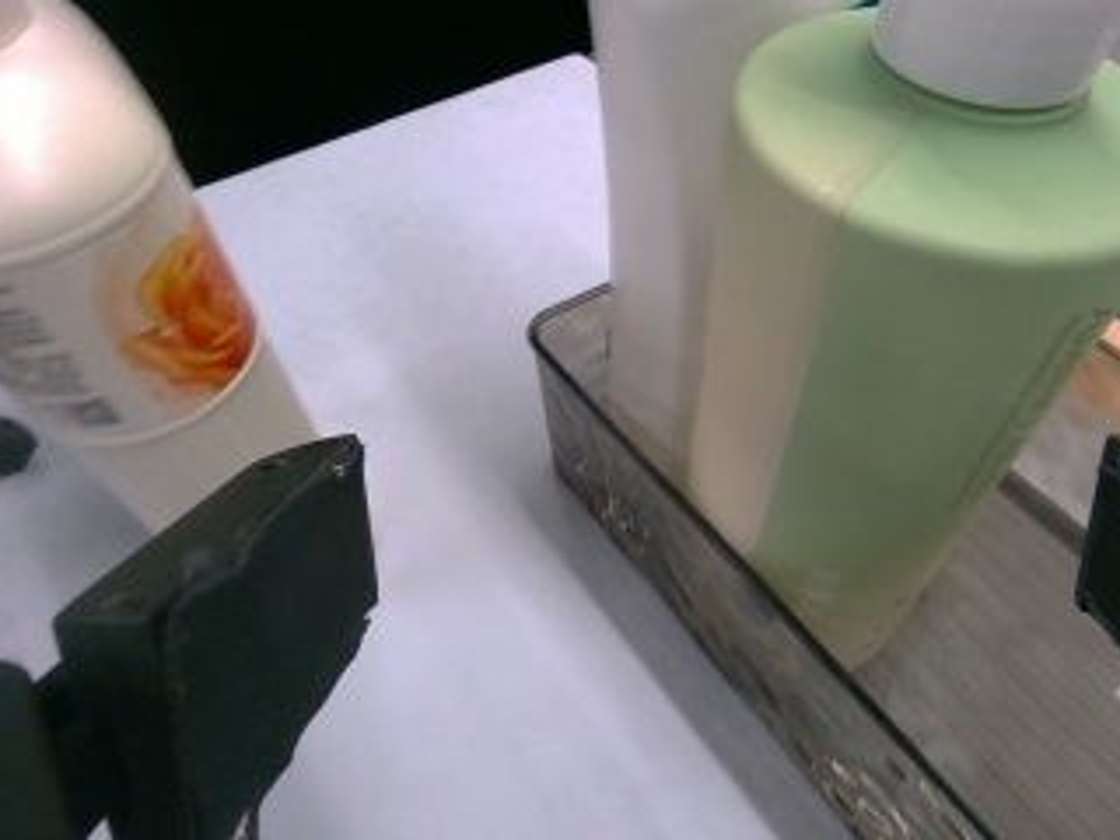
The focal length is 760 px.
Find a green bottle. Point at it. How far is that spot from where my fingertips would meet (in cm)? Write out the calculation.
Where the fingertips would meet: at (717, 463), depth: about 11.2 cm
Green bottle: at (960, 190), depth: about 11.1 cm
Forward = object depth - fingertip depth = 11.1 - 11.2 = -0.1 cm
Right of the fingertips: about 3.6 cm
Down from the fingertips: about -4.0 cm
Distance = sqrt(forward^2 + right^2 + down^2) = sqrt((-0.1)^2 + 3.6^2 + (-4.0)^2) = 5.4 cm
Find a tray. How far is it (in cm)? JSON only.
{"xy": [995, 733], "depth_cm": 24.6}
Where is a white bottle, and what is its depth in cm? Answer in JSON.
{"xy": [78, 288], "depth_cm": 14.3}
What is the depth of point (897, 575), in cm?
18.8
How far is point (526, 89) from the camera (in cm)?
48.0
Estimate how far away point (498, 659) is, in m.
0.257
